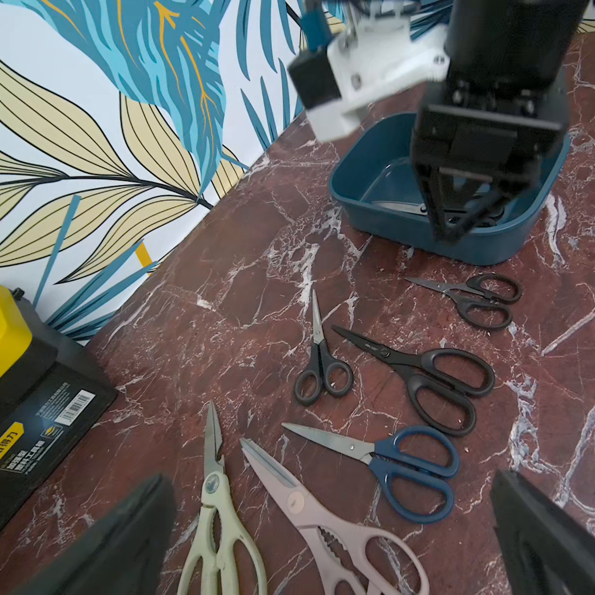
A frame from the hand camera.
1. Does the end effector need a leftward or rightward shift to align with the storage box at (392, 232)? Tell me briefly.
Should be right.
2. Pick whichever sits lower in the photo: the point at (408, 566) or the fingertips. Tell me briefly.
The point at (408, 566) is lower in the photo.
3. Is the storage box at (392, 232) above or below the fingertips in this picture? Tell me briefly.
In the picture, the storage box at (392, 232) is above the fingertips.
